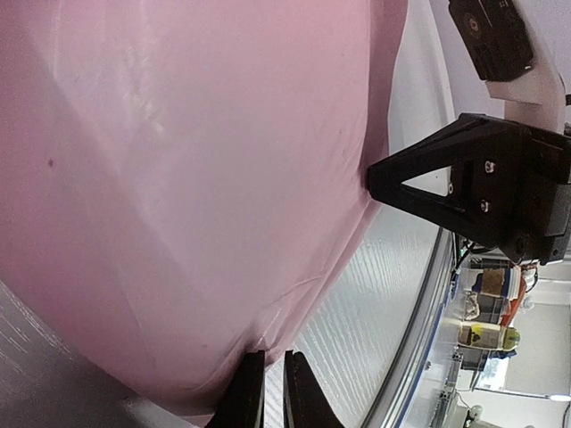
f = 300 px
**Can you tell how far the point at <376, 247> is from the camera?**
That's 0.178 meters.

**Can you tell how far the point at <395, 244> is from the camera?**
That's 0.207 meters.

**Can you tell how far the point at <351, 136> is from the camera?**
That's 0.147 meters.

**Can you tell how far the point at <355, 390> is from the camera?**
That's 0.172 meters.

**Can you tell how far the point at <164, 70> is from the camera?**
That's 0.069 meters.

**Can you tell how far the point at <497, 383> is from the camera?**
That's 3.024 meters.

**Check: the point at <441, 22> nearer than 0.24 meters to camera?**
no

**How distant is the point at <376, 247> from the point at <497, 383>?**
I get 4.846 meters.

